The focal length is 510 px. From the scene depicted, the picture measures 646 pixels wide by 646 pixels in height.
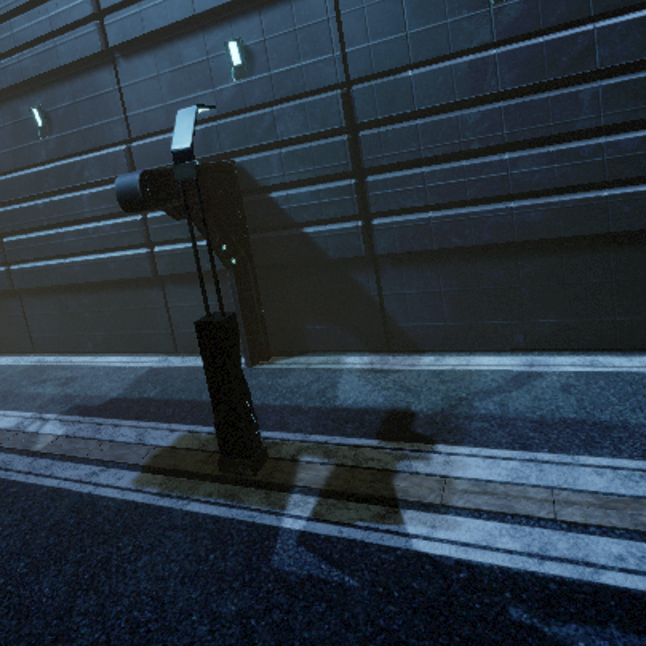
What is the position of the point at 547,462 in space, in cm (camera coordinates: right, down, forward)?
(293, 179, 767)

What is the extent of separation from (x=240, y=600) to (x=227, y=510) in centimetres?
159

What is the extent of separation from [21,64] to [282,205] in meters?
8.81

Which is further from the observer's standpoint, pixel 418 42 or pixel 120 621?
pixel 418 42

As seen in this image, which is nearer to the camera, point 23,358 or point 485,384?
point 485,384

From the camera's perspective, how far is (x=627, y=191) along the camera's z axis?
9.46 m

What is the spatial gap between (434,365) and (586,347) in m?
2.81

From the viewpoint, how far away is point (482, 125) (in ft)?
32.0

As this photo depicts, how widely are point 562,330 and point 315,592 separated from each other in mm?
7318

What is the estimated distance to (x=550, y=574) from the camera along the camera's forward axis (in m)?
5.92

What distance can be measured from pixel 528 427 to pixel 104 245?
11.2m

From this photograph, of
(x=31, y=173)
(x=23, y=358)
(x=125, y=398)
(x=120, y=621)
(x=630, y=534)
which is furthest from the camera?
(x=23, y=358)

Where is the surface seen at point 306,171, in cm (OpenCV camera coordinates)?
(-40, -340, 1110)

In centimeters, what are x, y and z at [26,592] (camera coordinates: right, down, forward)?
(-368, 328, 633)

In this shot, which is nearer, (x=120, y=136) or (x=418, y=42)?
(x=418, y=42)

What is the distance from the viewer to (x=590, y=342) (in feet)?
35.3

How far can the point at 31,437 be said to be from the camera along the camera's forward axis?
10.4m

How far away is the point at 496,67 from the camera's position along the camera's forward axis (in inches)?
367

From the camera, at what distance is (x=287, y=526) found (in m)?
6.99

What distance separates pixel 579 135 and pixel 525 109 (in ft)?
3.43

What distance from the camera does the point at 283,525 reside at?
7019 mm

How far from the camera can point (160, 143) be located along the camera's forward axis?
1202 cm

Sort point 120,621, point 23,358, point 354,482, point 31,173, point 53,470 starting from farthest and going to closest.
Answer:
point 23,358 > point 31,173 > point 53,470 > point 354,482 > point 120,621
